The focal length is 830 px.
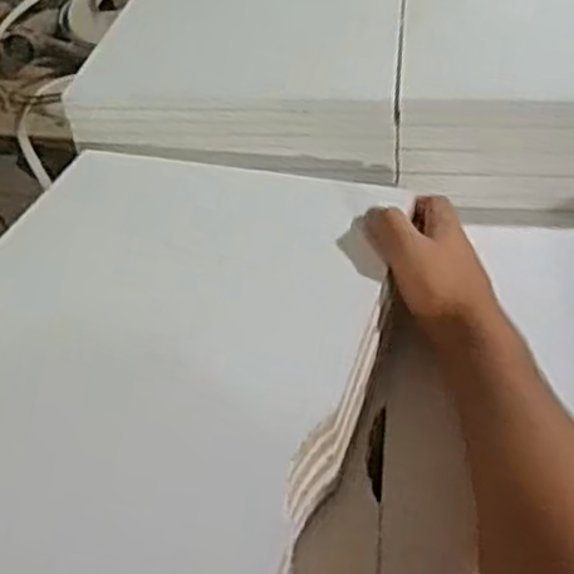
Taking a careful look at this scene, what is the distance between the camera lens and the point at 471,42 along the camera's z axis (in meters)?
0.910

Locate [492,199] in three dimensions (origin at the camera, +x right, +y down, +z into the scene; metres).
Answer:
(0.183, -0.079, 0.740)

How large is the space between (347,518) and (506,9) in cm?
65.1

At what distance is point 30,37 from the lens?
171.1 cm

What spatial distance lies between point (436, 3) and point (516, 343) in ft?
1.819

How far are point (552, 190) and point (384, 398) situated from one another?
0.271 metres

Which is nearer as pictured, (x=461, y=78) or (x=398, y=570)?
(x=398, y=570)

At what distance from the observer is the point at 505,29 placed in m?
0.915

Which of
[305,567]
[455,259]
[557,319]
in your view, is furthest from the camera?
[557,319]

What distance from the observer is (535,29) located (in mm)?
910

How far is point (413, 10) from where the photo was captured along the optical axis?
0.930 meters

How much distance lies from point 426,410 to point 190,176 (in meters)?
0.255

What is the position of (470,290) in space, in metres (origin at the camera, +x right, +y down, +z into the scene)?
(0.123, 0.002, 0.562)

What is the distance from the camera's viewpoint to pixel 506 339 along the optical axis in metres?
0.528

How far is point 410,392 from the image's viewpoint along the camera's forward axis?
59.6 cm

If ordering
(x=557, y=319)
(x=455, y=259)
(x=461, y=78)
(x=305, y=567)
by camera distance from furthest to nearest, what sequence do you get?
(x=461, y=78), (x=557, y=319), (x=455, y=259), (x=305, y=567)

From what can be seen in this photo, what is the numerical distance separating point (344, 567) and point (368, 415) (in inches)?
4.64

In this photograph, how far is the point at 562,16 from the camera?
911mm

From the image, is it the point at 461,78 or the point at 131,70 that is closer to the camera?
the point at 131,70

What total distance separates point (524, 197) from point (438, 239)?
6.99 inches

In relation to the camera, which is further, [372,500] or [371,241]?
[371,241]

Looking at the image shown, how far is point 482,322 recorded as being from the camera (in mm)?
536

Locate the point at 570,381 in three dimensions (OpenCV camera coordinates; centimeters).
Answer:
(20.4, 6.7, 60.4)
